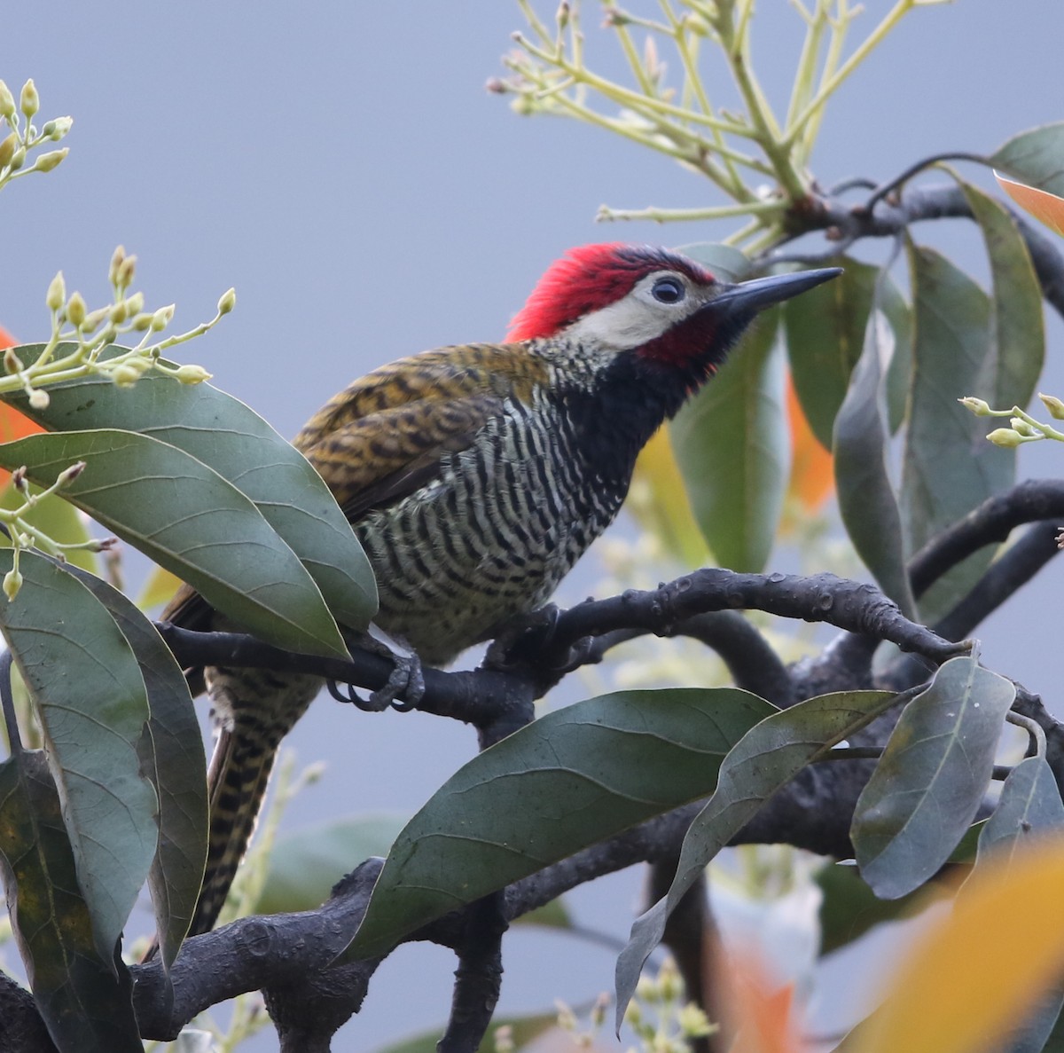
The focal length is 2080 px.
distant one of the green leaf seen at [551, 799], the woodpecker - The woodpecker.
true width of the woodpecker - 7.7 cm.
